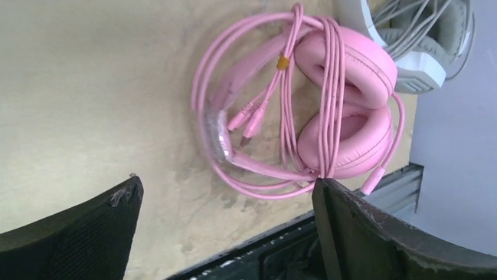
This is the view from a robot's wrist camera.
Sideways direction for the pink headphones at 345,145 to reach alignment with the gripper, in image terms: left.
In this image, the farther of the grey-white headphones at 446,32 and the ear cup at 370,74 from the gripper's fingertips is the grey-white headphones.
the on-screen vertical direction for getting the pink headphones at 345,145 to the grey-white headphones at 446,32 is up
